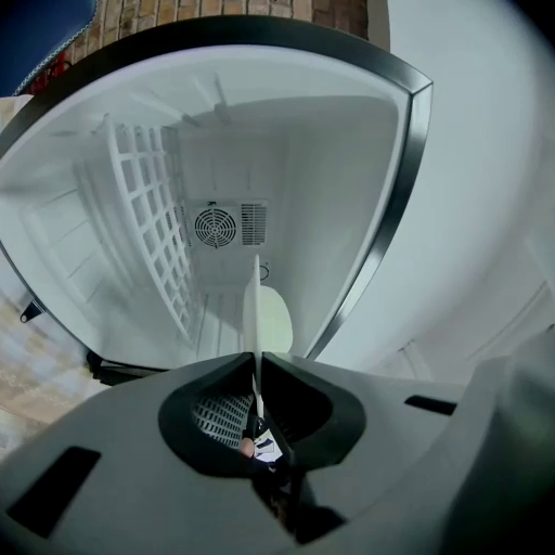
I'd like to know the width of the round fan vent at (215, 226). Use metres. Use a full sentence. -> A grasp on the round fan vent at (215, 226) requires a jaw opening of about 0.078 m.
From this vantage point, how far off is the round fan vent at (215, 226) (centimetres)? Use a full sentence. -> Seen from the camera, the round fan vent at (215, 226) lies at a depth of 29.9 cm.
